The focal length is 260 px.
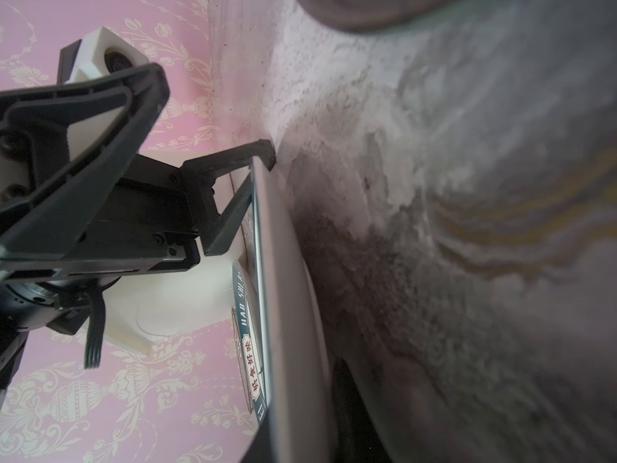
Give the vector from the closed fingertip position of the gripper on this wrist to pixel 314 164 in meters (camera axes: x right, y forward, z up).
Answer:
(0.002, 0.012, 0.075)

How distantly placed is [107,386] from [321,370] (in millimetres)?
838

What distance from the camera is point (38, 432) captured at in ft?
1.989

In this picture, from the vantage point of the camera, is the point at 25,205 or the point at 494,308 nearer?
the point at 494,308

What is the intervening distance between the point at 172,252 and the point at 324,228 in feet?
0.381

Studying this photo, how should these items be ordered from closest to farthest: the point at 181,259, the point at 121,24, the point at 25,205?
the point at 25,205 → the point at 181,259 → the point at 121,24

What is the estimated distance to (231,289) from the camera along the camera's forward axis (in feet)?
1.290

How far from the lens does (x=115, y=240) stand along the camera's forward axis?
13.2cm

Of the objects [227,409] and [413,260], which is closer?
[413,260]

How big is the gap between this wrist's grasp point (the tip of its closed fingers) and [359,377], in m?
0.019

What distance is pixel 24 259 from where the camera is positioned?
0.099m

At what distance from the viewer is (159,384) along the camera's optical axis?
693 mm

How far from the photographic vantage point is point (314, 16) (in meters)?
0.089

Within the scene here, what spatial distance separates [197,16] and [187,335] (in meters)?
0.697

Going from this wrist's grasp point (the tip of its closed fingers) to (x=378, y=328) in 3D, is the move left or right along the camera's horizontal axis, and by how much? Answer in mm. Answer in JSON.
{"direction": "right", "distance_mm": 21}

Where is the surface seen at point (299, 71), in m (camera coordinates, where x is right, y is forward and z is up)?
(-0.004, 0.108, 0.063)

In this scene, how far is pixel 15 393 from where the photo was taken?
2.006ft

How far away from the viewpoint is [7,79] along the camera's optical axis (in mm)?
425

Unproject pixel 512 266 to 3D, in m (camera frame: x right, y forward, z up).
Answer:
(0.034, 0.042, -0.005)

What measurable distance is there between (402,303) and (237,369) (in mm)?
802

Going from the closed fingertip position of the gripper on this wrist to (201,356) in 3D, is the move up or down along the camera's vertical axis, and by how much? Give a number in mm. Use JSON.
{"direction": "down", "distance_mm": 276}

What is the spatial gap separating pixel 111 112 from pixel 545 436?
15.9cm

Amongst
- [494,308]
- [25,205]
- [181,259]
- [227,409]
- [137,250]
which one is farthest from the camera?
[227,409]

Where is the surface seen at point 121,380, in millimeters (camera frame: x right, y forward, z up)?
(-471, 672, -351)

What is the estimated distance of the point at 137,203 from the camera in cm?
15.9

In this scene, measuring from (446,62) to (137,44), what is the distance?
1.765 ft

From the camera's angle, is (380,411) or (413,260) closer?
(413,260)
